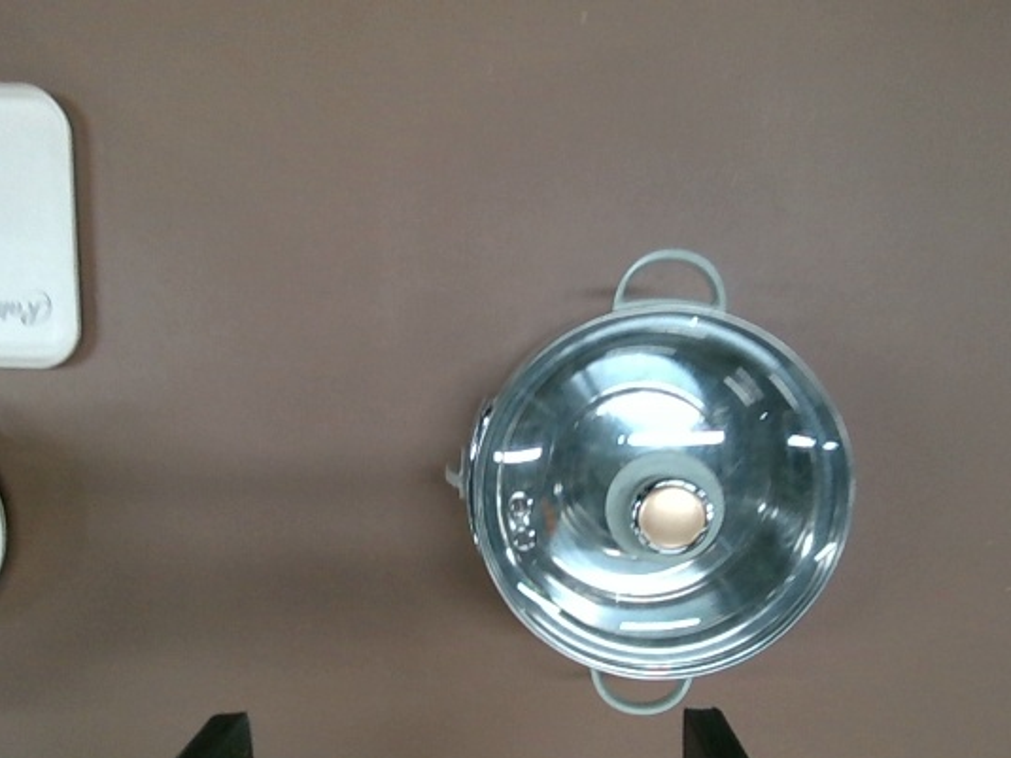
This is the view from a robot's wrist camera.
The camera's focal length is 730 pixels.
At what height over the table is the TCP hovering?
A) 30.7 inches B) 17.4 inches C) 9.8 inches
B) 17.4 inches
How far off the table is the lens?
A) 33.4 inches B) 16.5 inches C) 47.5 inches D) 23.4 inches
D) 23.4 inches
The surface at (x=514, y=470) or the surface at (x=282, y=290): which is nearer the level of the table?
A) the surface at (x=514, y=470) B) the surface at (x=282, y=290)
B) the surface at (x=282, y=290)
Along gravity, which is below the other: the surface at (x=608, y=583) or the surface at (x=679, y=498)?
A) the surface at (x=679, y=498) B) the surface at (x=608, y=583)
B) the surface at (x=608, y=583)
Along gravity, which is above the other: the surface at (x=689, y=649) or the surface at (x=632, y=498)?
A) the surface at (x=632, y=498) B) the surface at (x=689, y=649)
A) the surface at (x=632, y=498)
